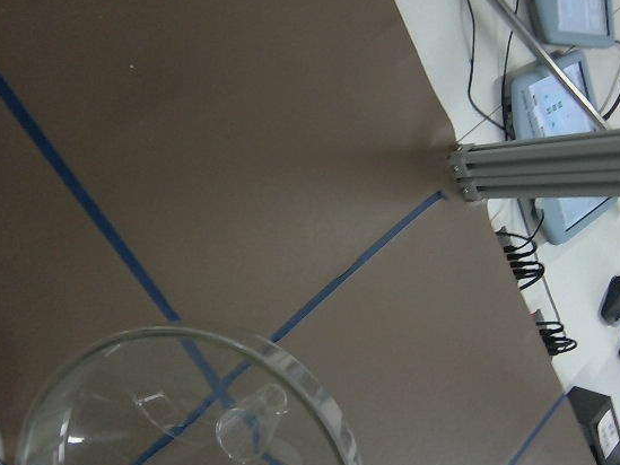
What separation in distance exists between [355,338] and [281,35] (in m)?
0.323

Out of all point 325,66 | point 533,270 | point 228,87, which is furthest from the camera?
point 533,270

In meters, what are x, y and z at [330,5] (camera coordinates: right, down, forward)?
(0.021, -0.234, 0.541)

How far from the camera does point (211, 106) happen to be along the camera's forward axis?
47.8cm

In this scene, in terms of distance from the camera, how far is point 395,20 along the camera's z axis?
0.585 metres

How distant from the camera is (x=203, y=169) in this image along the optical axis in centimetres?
47.6

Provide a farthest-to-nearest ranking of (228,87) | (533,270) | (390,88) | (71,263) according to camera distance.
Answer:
(533,270), (390,88), (228,87), (71,263)

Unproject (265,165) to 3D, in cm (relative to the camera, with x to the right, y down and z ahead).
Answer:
(-4.3, -6.5, 50.9)

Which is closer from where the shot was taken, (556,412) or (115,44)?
(115,44)

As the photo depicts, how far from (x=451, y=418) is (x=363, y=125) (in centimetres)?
38.2

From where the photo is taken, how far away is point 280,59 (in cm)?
51.3

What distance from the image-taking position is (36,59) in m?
0.404

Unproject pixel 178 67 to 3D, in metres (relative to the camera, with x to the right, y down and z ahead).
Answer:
(-0.114, -0.144, 0.462)

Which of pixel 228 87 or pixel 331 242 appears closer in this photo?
pixel 228 87

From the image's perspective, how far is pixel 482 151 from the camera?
59.9cm

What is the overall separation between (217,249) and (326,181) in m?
0.139

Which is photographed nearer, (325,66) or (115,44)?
(115,44)

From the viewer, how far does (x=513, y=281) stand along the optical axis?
71.0 centimetres

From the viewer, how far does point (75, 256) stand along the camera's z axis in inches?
16.62

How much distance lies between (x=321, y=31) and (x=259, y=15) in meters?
0.070

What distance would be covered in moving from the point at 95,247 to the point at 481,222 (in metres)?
0.465

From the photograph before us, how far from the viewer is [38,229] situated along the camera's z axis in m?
0.408

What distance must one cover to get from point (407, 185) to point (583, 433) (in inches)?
22.55
